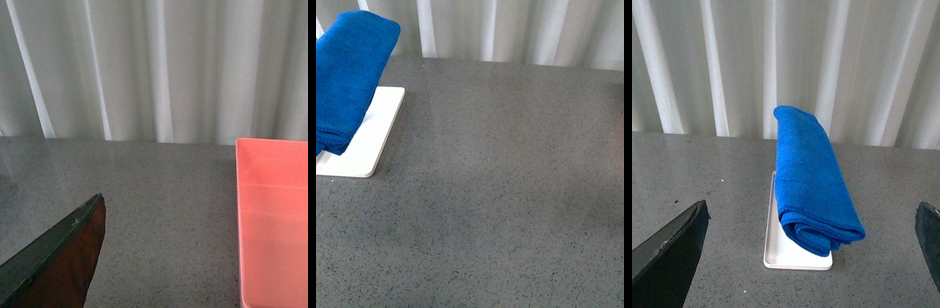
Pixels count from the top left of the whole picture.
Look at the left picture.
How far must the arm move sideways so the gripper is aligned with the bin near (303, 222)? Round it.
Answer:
0.17 m right
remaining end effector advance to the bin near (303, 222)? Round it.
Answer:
0.27 m
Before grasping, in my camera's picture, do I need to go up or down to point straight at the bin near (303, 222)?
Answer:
down
